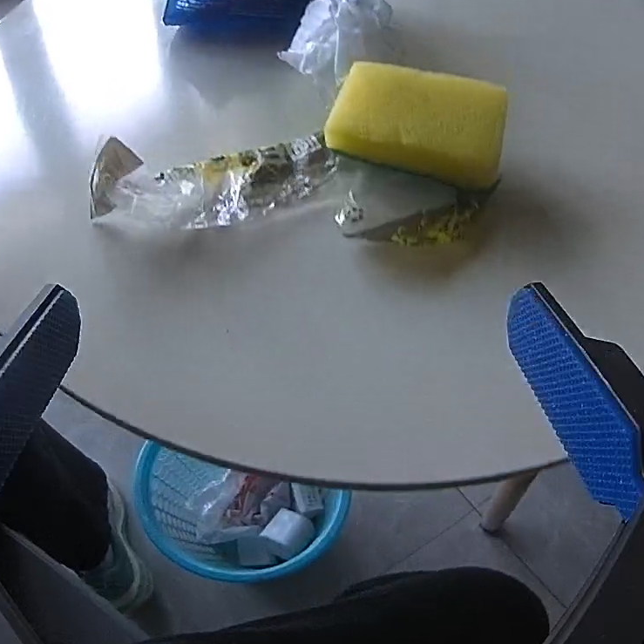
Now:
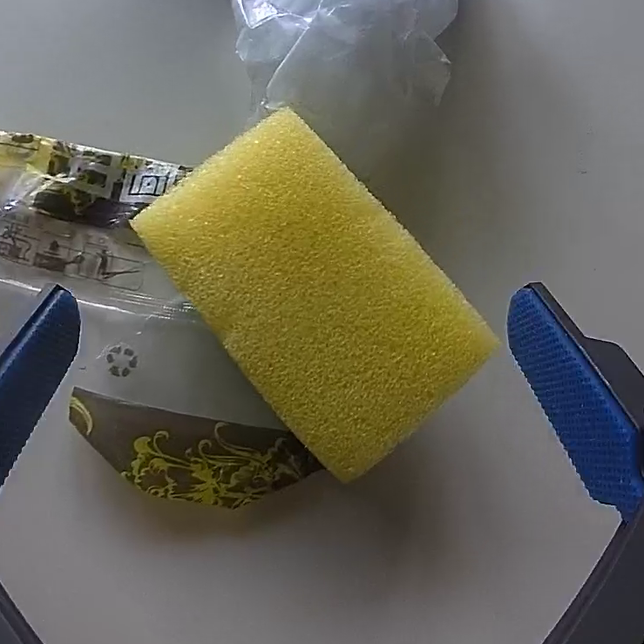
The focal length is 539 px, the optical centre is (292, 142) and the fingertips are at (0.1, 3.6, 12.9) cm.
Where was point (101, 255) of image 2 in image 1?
[303, 184]
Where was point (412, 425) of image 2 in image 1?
[500, 137]
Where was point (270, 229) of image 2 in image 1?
[387, 96]
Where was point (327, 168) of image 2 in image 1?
[391, 68]
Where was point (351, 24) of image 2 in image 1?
[355, 27]
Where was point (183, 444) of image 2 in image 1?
[414, 227]
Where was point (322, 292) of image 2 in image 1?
[425, 105]
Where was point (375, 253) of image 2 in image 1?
[434, 83]
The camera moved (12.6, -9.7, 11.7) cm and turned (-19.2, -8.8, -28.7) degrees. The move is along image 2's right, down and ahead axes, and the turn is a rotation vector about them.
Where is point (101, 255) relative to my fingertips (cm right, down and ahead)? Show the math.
In image 1: (303, 184)
Lens distortion: large, but it has little effect on this depth
Corrected for the turn = (303, 184) rotated by (19.2, 8.8, 28.7) degrees = (409, 28)
Parallax in x = 409 - 101 = 308 px
Pixels from centre = 409 - 292 = 117 px
Depth = (focal length * move right - pixels from centre * move ahead) / parallax = (539 * 12.6 - 117 * 11.7) / 308 = (6791.4 - 1368.9) / 308 = 5422.5 / 308 = 17.6 cm
Right of the camera ≈ -6.7 cm
Down from the camera ≈ 4.0 cm
From the fingertips = (right, down, depth) - fingertips = (-6.7, 4.0, 17.6) - (0.1, 3.6, 12.9) = (-6.8, 0.4, 4.7) cm
Between the fingers? no
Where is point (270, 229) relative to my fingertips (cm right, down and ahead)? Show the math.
In image 1: (387, 96)
Lens distortion: small
Corrected for the turn = (387, 96) rotated by (19.2, 8.8, 28.7) degrees = (543, -15)
Parallax in x = 543 - 270 = 273 px
Pixels from centre = 543 - 292 = 251 px
Depth = (focal length * move right - pixels from centre * move ahead) / parallax = (539 * 12.6 - 251 * 11.7) / 273 = (6791.4 - 2936.7) / 273 = 3854.7 / 273 = 14.1 cm
Right of the camera = (x - centre x) * depth / focal length = (270 - 292) * 14.1 / 539 = -0.6 cm
Down from the camera = (y - centre y) * depth / focal length = (229 - 142) * 14.1 / 539 = 2.3 cm
From the fingertips = (right, down, depth) - fingertips = (-0.6, 2.3, 14.1) - (0.1, 3.6, 12.9) = (-0.7, -1.3, 1.2) cm
Between the fingers? maybe
